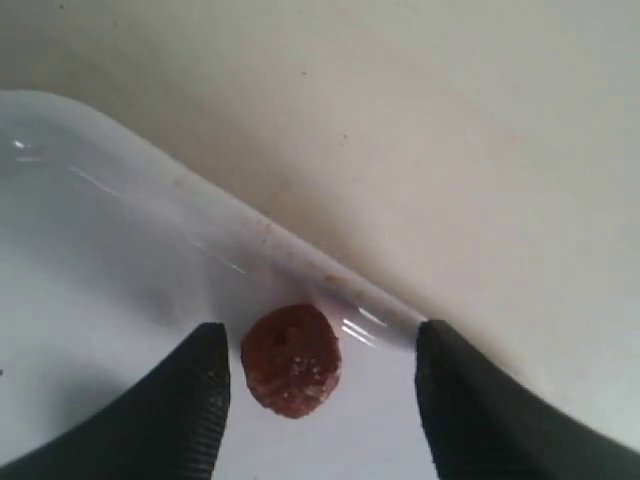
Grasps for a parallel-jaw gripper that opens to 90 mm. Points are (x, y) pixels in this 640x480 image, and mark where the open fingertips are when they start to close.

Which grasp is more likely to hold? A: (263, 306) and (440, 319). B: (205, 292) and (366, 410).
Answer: B

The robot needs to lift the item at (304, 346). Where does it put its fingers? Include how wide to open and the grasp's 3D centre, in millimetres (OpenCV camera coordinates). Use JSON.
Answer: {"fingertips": [[200, 344], [377, 354]], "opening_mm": 47, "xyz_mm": [-8, 35, 132]}

